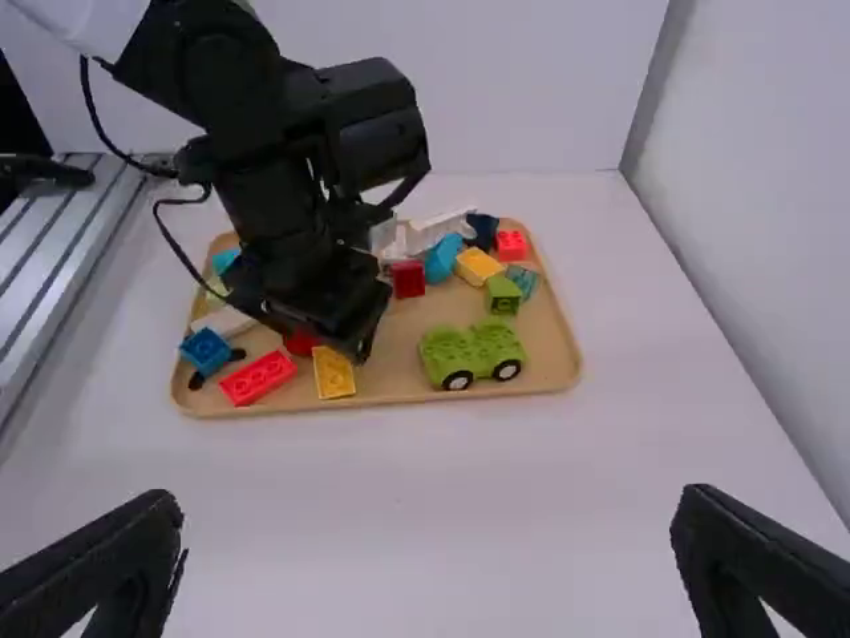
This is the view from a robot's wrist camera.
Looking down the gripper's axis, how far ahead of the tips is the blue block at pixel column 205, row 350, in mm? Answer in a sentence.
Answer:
The approach-axis offset between the TCP and the blue block at pixel column 205, row 350 is 344 millimeters.
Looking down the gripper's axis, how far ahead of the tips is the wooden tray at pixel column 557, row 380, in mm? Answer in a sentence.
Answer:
The approach-axis offset between the TCP and the wooden tray at pixel column 557, row 380 is 350 millimeters.
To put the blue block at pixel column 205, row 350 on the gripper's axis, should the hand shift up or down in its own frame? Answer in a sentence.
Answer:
In the gripper's frame, pointing straight at the blue block at pixel column 205, row 350 requires the gripper to move down.
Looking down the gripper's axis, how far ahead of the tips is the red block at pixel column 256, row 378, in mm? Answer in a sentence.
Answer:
The approach-axis offset between the TCP and the red block at pixel column 256, row 378 is 329 millimeters.
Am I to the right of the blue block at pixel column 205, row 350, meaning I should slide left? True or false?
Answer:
true
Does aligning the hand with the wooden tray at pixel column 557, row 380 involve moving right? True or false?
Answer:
true
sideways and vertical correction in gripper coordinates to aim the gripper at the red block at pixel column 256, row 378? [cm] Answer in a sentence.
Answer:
Aligning the claw with the red block at pixel column 256, row 378 in gripper coordinates takes 15.5 centimeters to the left and 17.4 centimeters down.
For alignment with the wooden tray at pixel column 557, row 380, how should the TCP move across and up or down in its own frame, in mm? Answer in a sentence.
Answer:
The sideways and vertical offset from the gripper's axis to the wooden tray at pixel column 557, row 380 is 120 millimeters to the right and 189 millimeters down.
